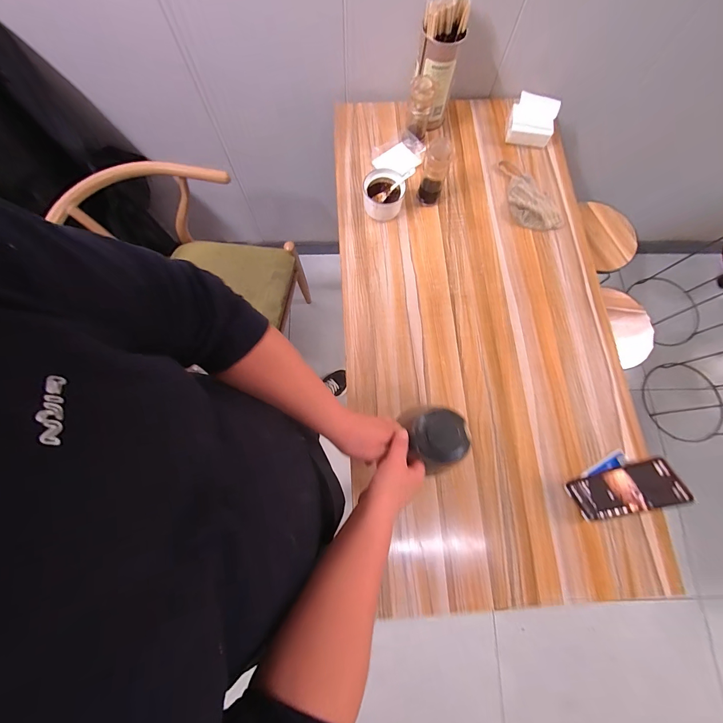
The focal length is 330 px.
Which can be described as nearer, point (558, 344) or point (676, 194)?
point (558, 344)

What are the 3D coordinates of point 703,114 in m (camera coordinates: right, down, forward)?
(1.144, -0.826, 1.088)

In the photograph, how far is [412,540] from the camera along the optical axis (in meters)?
0.590

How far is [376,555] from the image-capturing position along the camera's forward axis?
13.90 inches

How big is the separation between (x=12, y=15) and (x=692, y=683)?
2.766 m

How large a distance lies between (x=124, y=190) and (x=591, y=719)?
7.532ft

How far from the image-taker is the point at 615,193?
1364 millimetres

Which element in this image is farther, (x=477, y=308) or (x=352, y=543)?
(x=477, y=308)

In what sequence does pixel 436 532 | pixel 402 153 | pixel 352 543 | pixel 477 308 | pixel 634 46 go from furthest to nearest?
pixel 634 46 → pixel 402 153 → pixel 477 308 → pixel 436 532 → pixel 352 543

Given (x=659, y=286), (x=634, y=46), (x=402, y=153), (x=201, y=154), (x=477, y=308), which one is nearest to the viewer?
(x=477, y=308)

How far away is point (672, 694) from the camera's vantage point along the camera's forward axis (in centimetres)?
105.0

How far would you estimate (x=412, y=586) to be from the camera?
571 mm

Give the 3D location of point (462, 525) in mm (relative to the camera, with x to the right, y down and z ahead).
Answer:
(191, 309, 615)

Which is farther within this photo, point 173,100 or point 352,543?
point 173,100

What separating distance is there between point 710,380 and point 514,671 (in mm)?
1502

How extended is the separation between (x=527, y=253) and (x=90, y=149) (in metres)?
1.275

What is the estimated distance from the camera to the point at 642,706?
1061mm

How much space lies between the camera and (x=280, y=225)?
57.32 inches

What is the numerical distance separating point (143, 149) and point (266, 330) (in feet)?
4.350

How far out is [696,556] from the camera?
1385 mm

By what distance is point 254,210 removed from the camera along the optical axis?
55.13 inches

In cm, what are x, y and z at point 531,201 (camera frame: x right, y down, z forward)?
(41.0, -38.7, 78.5)

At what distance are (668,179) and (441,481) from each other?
156.1cm
